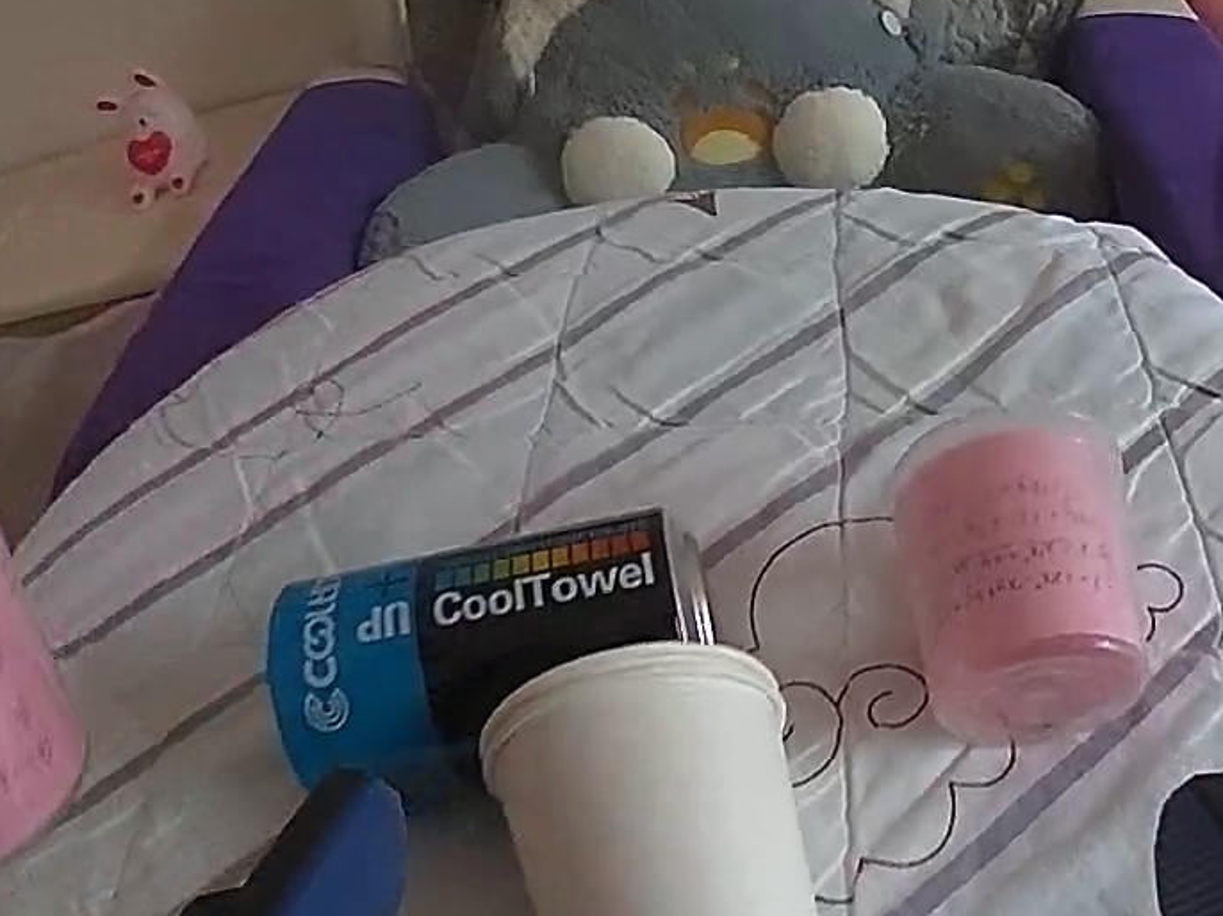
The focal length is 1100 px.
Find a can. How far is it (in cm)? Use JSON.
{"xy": [394, 663], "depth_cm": 25.5}
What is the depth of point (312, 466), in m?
0.394
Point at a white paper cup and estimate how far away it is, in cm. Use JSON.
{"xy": [640, 785], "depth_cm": 22.5}
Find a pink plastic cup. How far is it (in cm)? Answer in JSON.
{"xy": [1008, 510], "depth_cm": 26.7}
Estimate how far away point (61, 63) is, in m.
1.204
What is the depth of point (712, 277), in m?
0.440
